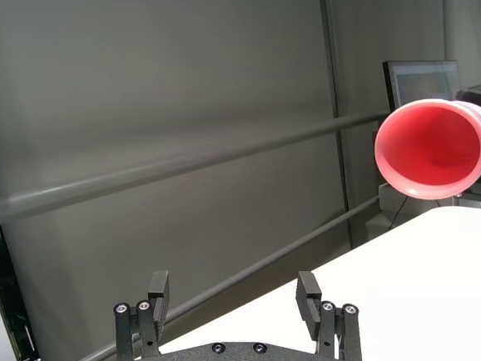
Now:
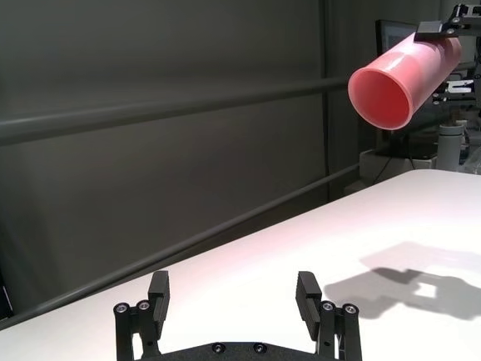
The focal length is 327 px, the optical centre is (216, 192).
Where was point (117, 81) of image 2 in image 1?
[138, 138]
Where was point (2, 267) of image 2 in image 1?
[33, 326]
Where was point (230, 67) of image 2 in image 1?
[243, 115]
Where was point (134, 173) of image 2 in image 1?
[157, 225]
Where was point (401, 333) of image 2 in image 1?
out of view
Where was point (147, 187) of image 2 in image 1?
[170, 237]
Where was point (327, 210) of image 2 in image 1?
[353, 258]
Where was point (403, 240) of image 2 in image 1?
[436, 291]
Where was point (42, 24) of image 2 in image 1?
[70, 94]
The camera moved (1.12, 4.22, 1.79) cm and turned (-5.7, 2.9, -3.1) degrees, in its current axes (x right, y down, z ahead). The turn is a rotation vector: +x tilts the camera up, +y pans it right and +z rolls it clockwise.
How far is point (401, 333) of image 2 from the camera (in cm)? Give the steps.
Same point in image 1: out of view, so can't triangulate
Depth by eye ~ 32.0 cm
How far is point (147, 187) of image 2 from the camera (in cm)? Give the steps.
Same point in image 1: (170, 237)
Lens distortion: small
With the camera's turn undone = (170, 237) rotated by (5.7, -2.9, 3.1) degrees = (152, 201)
Shift in y = 201 - 187 = 14 px
Pixels from centre = 201 - 192 = 9 px
Depth = (focal length * move down - pixels from centre * move ahead) / shift = (327 * 4.22 - 9 * 1.79) / 14 = (1379.94 - 16.11) / 14 = 1363.83 / 14 = 97.4 cm
